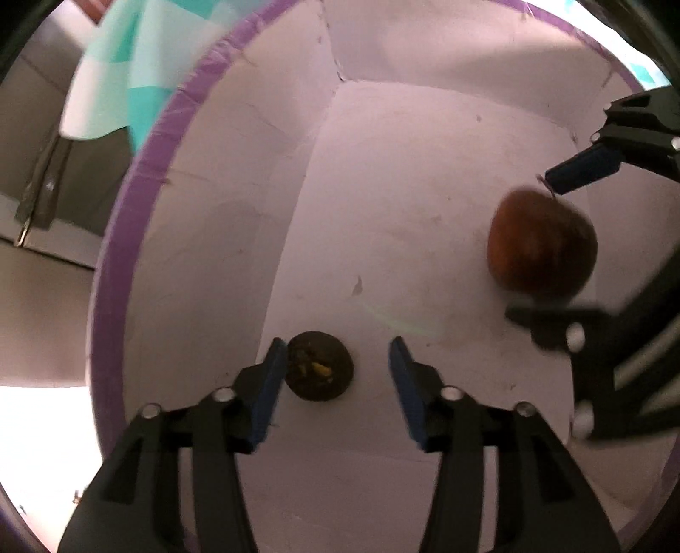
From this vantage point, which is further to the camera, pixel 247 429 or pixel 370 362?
pixel 370 362

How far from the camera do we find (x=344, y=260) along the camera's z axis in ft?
0.603

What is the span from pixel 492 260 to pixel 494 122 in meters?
0.159

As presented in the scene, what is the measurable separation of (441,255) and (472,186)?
0.067 m

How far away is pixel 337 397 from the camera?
0.166m

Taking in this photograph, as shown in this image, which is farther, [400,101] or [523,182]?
[400,101]

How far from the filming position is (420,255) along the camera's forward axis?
17.5 centimetres

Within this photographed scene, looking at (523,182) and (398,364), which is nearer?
(398,364)

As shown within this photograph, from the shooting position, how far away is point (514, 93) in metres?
0.156

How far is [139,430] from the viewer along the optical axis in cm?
5.3

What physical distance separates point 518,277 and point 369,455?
0.150 metres

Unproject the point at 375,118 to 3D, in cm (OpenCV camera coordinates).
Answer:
(3.4, -14.9, 20.4)

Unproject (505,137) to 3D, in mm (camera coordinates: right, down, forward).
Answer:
(156, -135, 179)

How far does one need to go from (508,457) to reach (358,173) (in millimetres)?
202

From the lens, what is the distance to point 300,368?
0.165 m

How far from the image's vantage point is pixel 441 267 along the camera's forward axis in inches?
6.72

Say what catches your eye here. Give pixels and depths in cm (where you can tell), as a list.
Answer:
- white cardboard box (140,178)
- apple (542,244): 10.5 cm
- small dark round fruit (320,366): 16.2 cm

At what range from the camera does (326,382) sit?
0.161 meters
